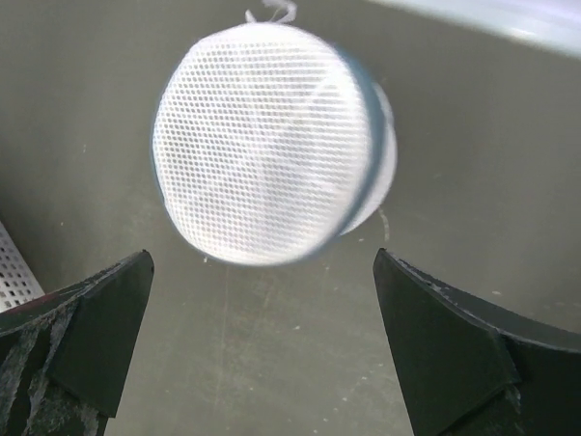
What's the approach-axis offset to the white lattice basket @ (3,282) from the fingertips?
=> 9.1 cm ahead.
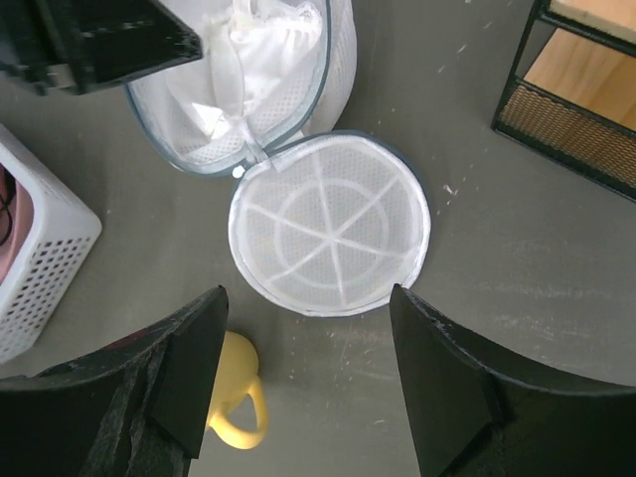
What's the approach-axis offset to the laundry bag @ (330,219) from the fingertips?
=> 12.8 cm ahead.
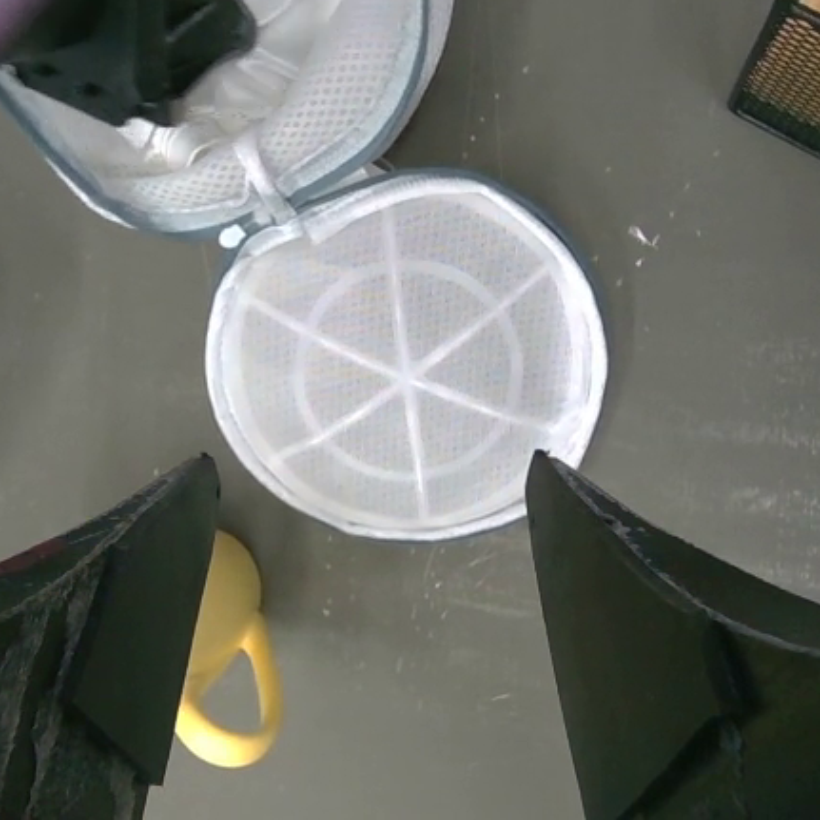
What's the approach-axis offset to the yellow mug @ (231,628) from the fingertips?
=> 3.9 cm ahead.
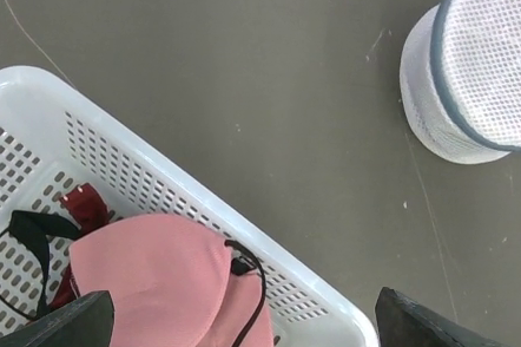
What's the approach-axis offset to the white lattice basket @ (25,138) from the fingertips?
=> 21.7 cm ahead.
